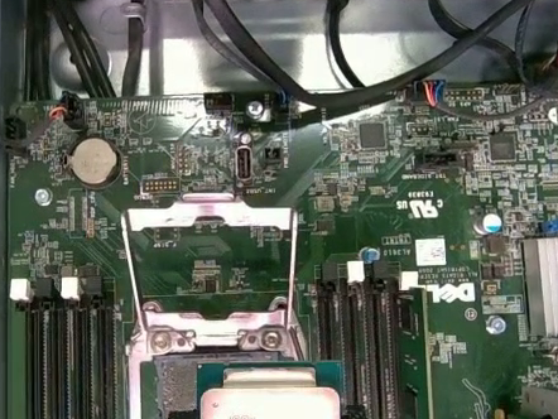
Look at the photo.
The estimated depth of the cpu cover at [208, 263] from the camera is 22 cm.
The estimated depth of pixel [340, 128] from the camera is 23 cm.
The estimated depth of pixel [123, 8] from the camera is 24 cm.
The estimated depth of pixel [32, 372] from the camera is 20 cm.
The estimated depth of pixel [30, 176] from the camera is 21 cm.
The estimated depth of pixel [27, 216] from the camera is 21 cm.
